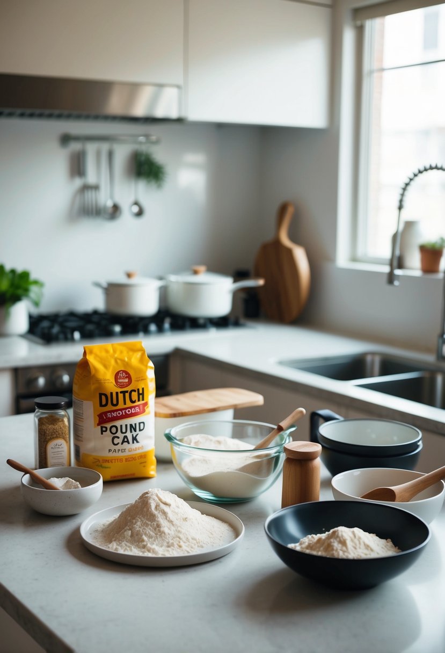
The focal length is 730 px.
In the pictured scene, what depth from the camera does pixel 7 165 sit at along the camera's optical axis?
2869mm

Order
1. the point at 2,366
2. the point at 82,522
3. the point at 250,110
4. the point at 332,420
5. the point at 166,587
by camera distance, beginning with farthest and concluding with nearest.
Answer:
the point at 250,110, the point at 2,366, the point at 332,420, the point at 82,522, the point at 166,587

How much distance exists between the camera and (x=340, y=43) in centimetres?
292

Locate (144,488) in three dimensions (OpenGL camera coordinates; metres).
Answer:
(-0.14, -0.28, -1.29)

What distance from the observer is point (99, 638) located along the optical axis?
82cm

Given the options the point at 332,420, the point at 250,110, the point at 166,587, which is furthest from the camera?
the point at 250,110

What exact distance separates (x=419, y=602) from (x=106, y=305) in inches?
82.5

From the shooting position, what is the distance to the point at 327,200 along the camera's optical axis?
10.0ft

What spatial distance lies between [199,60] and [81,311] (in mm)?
1121

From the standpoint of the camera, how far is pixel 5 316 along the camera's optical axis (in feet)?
8.75

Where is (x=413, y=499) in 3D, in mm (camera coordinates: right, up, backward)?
(296, -269, -1142)

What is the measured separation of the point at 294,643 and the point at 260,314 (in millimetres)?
2541

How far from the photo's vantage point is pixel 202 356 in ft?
8.30

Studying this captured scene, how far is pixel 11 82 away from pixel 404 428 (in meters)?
1.72

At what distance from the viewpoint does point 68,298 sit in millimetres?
3076

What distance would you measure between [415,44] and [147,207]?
4.14 ft

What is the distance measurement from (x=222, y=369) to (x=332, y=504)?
1.42 m

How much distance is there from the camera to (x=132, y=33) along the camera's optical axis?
2521 mm

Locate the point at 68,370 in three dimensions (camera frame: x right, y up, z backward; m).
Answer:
(-0.52, -0.15, -2.48)

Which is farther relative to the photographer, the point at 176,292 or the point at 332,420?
the point at 176,292

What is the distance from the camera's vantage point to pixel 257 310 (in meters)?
3.28

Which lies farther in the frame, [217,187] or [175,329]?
[217,187]

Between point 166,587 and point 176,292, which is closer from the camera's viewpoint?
point 166,587
